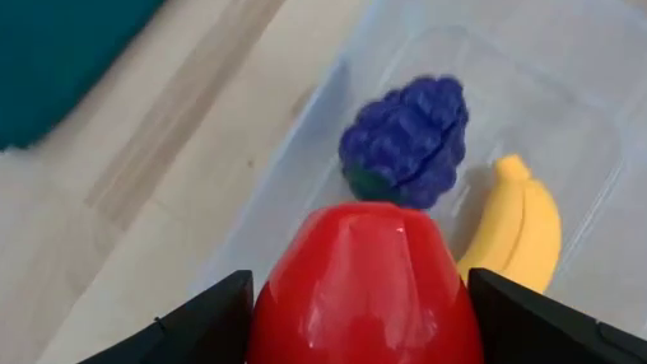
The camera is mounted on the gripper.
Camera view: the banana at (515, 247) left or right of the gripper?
Aligning the TCP with the banana at (515, 247) requires a shift to the right.

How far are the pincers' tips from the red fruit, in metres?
Straight-line range from the fingertips to the red fruit: 0.040 m.

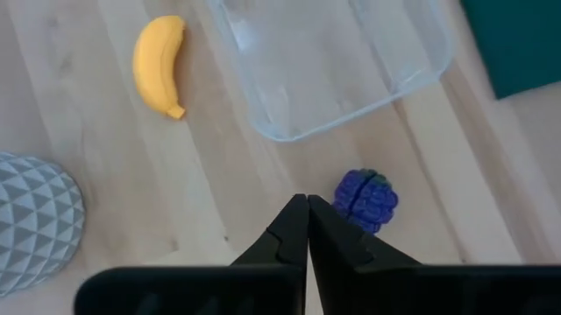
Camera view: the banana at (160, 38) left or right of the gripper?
Aligning the TCP with the banana requires a shift to the left.

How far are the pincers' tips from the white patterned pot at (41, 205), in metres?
Straight-line range from the fingertips to the white patterned pot: 0.238 m.

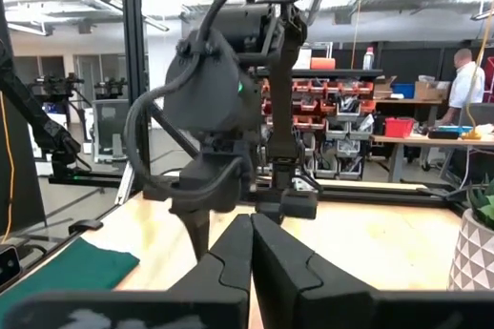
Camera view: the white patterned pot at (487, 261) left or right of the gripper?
Aligning the TCP with the white patterned pot requires a shift to the right.

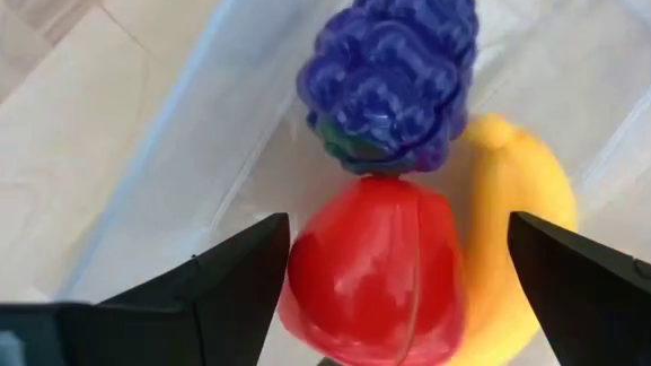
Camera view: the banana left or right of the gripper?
Aligning the TCP with the banana requires a shift to the right.

